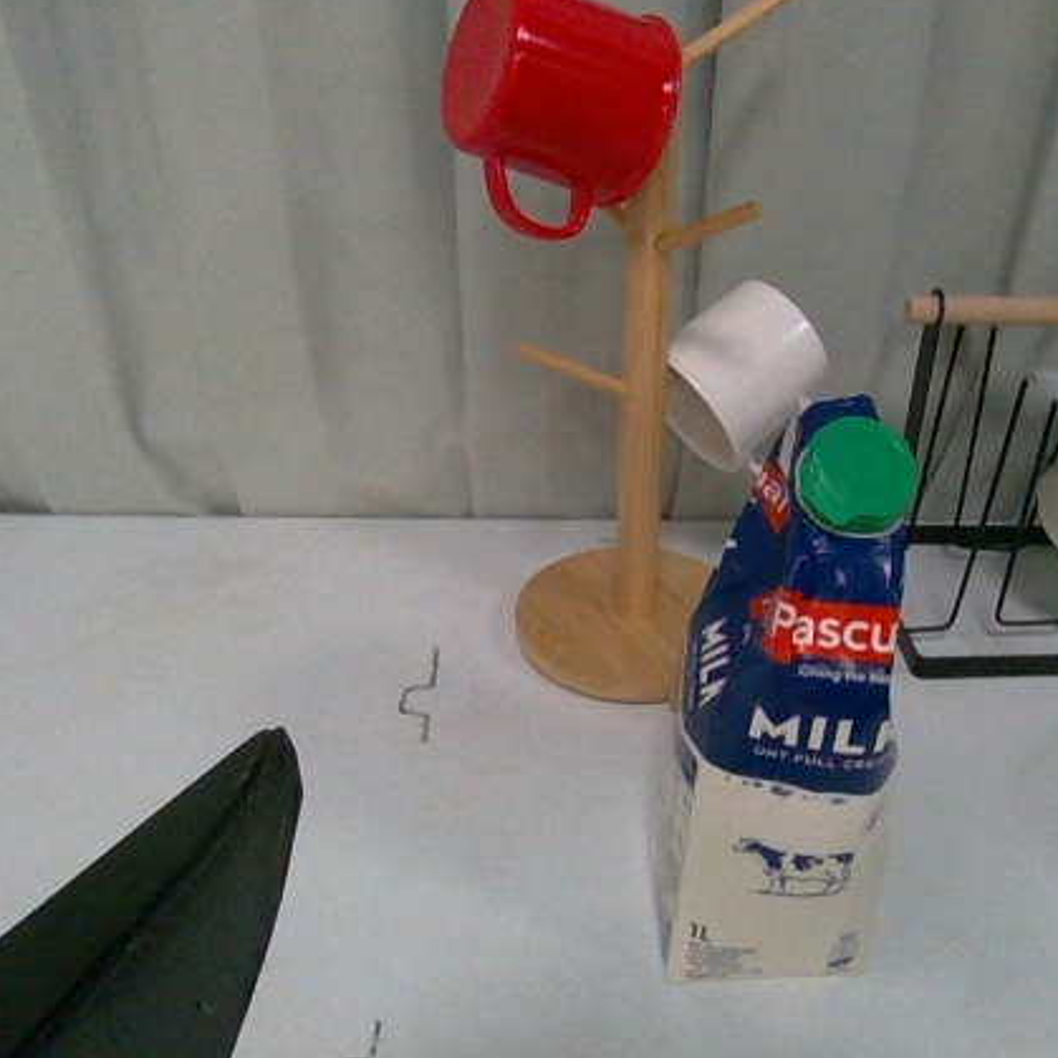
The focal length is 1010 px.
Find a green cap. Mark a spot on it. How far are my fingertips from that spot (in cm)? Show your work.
Where the fingertips would meet: at (688, 740), depth ≈ 10.2 cm
Green cap: at (857, 468), depth ≈ 26.5 cm
Forward = object depth - fingertip depth = 26.5 - 10.2 = 16.3 cm
Right of the fingertips ≈ 5.9 cm
Down from the fingertips ≈ -3.7 cm
Straight-line distance = √(forward² + right² + down²) = √(16.3² + 5.9² + (-3.7)²) = 17.7 cm
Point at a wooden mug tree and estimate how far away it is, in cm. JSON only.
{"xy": [604, 614], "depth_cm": 52.6}
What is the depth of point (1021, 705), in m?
0.493
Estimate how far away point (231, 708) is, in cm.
48.2
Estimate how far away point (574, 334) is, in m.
0.539
